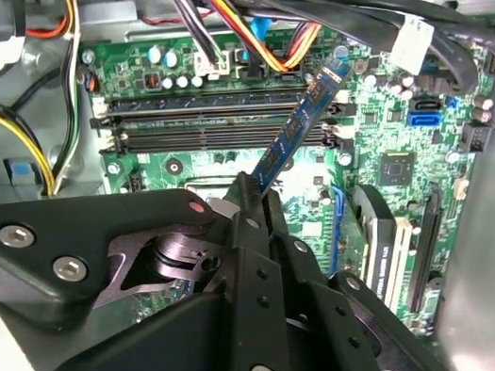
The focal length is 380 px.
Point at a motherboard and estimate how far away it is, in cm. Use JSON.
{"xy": [166, 117], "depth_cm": 23.1}
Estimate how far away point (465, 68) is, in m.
0.16
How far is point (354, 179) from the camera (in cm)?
24.9
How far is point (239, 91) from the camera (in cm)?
22.7
